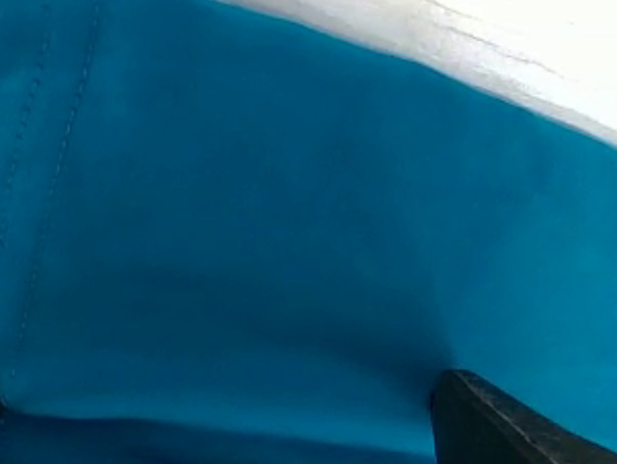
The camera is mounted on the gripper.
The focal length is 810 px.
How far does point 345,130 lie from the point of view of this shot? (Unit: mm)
130 mm from the camera.
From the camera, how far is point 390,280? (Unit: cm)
The depth is 14.1 cm.
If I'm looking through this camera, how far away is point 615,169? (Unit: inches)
Close to 5.4 in.
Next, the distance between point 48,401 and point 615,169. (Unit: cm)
It's about 10.7 cm.
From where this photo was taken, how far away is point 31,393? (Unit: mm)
About 143 mm.
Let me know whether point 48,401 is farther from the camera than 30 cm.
No.
